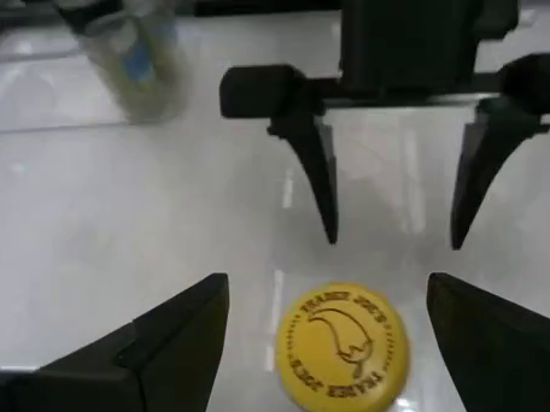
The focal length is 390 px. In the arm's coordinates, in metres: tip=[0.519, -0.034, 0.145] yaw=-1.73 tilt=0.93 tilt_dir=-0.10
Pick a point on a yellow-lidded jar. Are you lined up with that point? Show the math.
Yellow-lidded jar: pixel (345, 343)
Spot straight below the gripper: (331, 324)
Error right in the image ≈ 0.004 m
Error up in the image ≈ -0.006 m
Image right, in the arm's axes = (cos(yaw), sin(yaw)) = (cos(-1.73), sin(-1.73)) = (-0.159, -0.987)
Image up, in the arm's axes = (-sin(yaw), cos(yaw)) = (0.987, -0.159)
Move = error right · image right + error up · image up = 0.004 · (-0.159, -0.987) + (-0.006) · (0.987, -0.159) = (-0.007, -0.003) m
Target = tip + move = (0.519, -0.034) + (-0.007, -0.003) = (0.512, -0.037) m
Length of the move = √((-0.007)² + (-0.003)²) = 0.008 m
Lined up (within 0.02 m)? 0.008 < 0.02, so yes
